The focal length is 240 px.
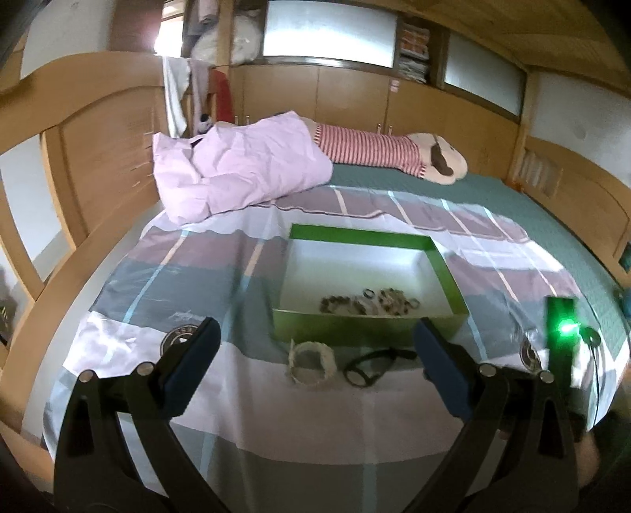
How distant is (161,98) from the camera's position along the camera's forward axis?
0.49 meters

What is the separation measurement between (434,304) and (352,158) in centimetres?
81.7

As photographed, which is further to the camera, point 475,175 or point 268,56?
point 475,175

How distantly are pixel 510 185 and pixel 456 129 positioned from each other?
1.900 ft

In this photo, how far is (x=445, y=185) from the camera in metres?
0.97

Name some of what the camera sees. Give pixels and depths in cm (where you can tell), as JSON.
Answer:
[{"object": "green light", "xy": [568, 326]}, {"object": "green box", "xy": [367, 328], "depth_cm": 29.3}, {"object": "black band", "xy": [373, 365]}, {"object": "whitish beaded bracelet", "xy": [312, 361]}, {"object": "striped plush toy", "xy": [394, 152], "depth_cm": 101.3}, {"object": "pink duvet", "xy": [237, 174], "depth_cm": 59.3}]

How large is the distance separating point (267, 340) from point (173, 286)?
0.20 metres

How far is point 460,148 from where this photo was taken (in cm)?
122.1

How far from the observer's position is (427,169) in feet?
3.21

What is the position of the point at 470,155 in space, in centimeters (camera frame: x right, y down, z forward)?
(99.6, -61.1, 124.4)

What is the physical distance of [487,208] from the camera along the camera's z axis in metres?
0.81

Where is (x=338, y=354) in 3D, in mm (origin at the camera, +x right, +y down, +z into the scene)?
(31, 142, 310)

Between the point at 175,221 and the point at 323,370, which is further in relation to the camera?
the point at 175,221

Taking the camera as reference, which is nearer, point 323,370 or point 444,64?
point 323,370

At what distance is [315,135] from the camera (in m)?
0.98

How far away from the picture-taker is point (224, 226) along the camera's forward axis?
1.772 feet

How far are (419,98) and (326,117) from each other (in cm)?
54.4

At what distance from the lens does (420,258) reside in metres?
0.46
